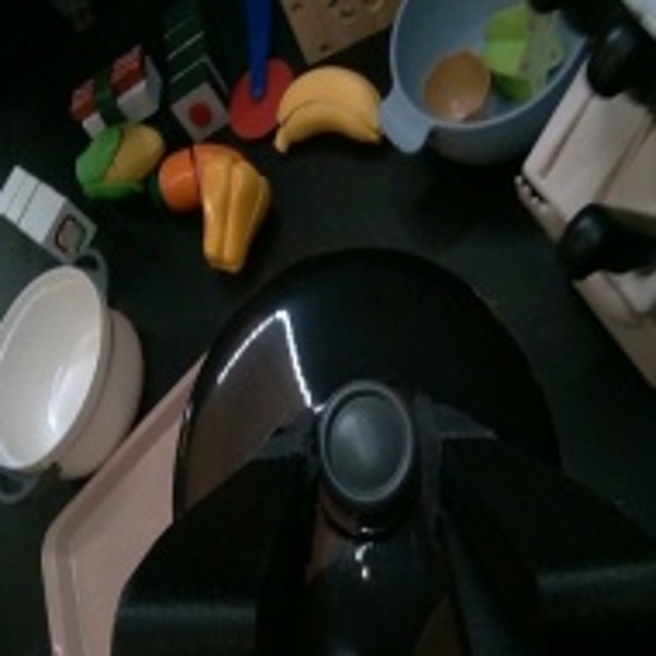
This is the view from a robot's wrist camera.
> The spot at pixel [32, 101] and the spot at pixel [571, 188]: which one is nearer to the camera?
the spot at pixel [571, 188]
> For the log: distance between the spot at pixel [505, 309] and the spot at pixel [174, 132]? (Unit: m)
~0.316 m
> Distance, the spot at pixel [32, 101] to the spot at pixel [571, 188]? (Unit: m)
Around 0.592 m.
> Straight-line distance, the spot at pixel [409, 91] to the spot at pixel [8, 357]? (Unit: m)
approx 0.325 m
> Tell me the distance from the viewpoint to the spot at pixel [505, 309]. (Unit: m)
The depth is 0.311 m.
